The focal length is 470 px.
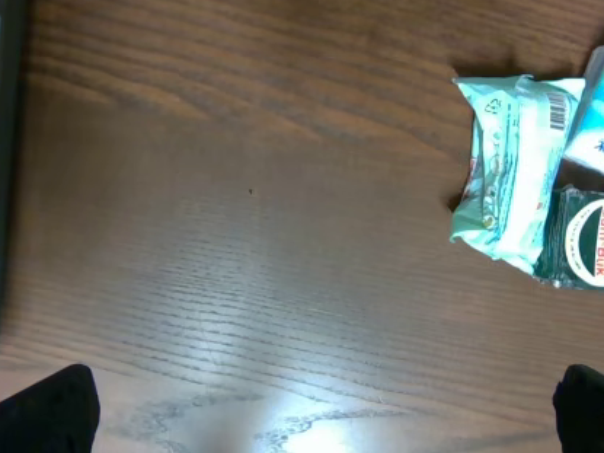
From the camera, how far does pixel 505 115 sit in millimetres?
272

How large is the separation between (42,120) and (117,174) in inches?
2.21

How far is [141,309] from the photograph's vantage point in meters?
0.32

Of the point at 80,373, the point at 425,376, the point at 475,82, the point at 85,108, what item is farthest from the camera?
the point at 425,376

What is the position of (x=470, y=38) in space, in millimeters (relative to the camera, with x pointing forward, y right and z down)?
(301, 110, -122)

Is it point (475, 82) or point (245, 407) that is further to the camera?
point (245, 407)

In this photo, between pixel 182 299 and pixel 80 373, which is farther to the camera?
pixel 182 299

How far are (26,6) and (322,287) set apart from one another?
25.6 cm

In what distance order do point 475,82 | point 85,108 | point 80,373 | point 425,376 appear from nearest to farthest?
point 80,373, point 475,82, point 85,108, point 425,376

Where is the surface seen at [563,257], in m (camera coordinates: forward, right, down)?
(0.289, 0.165, 0.019)

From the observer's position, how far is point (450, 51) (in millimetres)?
302

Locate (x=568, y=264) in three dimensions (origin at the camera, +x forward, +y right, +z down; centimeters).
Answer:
(28.9, 16.8, 2.4)

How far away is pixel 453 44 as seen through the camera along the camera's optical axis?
0.30 metres

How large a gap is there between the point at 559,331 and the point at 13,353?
0.38 m

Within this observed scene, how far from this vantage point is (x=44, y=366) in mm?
330

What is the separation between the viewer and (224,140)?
1.013ft

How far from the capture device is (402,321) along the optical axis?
32.8cm

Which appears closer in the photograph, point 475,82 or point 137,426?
point 475,82

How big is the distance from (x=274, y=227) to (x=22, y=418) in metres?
0.24

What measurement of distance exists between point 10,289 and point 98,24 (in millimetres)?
182

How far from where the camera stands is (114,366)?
33.0cm

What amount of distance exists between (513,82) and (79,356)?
0.33m

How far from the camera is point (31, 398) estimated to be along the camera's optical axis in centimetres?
8.2
